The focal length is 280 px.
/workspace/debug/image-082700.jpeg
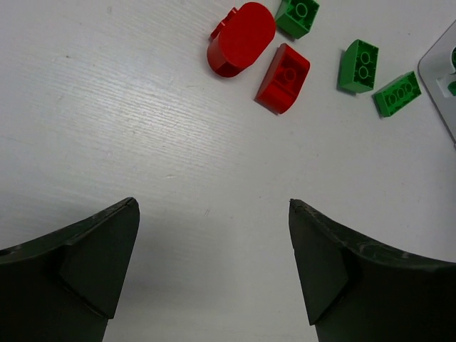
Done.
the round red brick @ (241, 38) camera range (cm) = 23.4
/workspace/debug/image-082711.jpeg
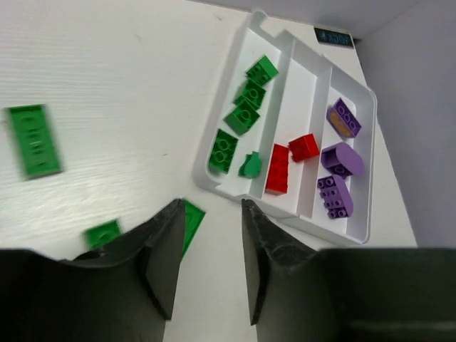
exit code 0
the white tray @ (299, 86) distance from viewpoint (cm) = 44.8
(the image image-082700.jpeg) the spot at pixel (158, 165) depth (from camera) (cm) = 24.5
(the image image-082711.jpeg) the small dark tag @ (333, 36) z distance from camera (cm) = 53.7
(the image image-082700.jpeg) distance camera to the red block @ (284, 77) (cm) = 26.4
